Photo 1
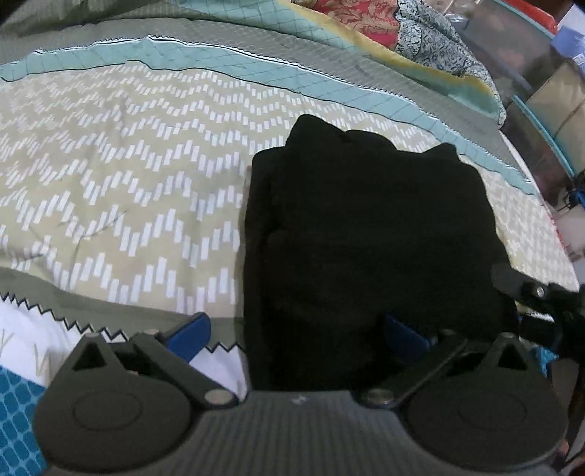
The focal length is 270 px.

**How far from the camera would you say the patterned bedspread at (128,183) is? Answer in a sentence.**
By my estimate, the patterned bedspread at (128,183) is 16cm from the camera.

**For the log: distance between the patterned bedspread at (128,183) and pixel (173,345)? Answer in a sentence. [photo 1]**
Between the patterned bedspread at (128,183) and pixel (173,345), the distance is 12cm.

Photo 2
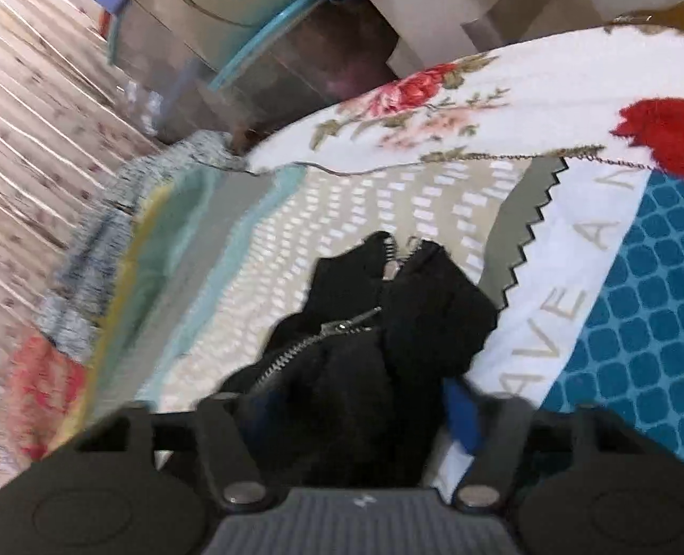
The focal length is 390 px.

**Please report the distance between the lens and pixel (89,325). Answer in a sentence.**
Relative to the camera, pixel (89,325) sits at a depth of 65cm.

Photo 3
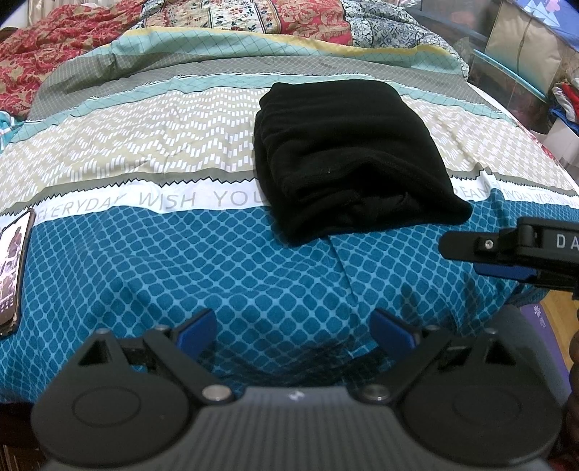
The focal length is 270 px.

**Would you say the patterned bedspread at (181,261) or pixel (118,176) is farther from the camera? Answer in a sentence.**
Of the patterned bedspread at (181,261) and pixel (118,176), the one farther from the camera is pixel (118,176).

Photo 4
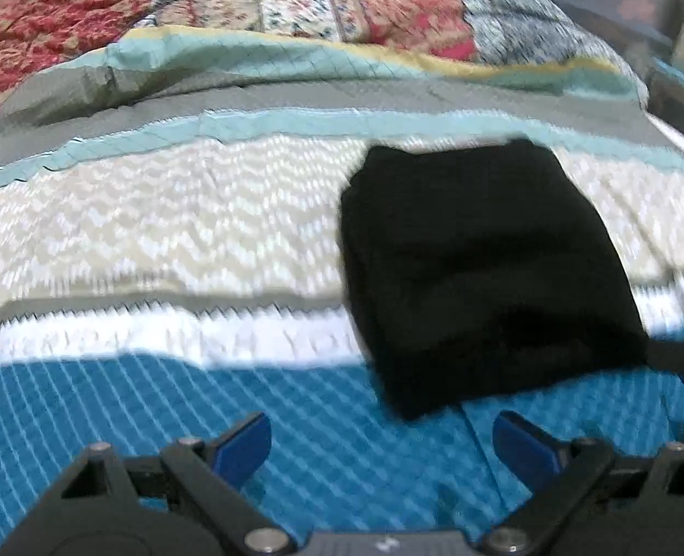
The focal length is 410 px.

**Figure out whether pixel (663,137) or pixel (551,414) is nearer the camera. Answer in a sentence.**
Looking at pixel (551,414) and pixel (663,137), what sits nearer the lens is pixel (551,414).

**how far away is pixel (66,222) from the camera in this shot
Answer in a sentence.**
The depth of pixel (66,222) is 34cm.

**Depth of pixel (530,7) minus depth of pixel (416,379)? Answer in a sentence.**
Pixel (530,7) sits deeper in the scene than pixel (416,379), by 55cm.

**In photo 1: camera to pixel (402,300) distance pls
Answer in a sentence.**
The camera's distance to pixel (402,300) comes out to 12cm.

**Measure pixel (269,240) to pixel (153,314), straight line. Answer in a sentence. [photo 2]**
Pixel (269,240) and pixel (153,314) are 30cm apart.

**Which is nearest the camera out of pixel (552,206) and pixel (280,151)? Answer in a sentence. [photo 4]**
Of pixel (552,206) and pixel (280,151), the camera is closer to pixel (552,206).

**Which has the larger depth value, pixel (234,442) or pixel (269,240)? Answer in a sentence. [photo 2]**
Ranking pixel (234,442) and pixel (269,240) by depth, the farther comes out as pixel (269,240).

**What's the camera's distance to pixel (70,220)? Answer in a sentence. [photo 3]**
The camera's distance to pixel (70,220) comes out to 21cm.

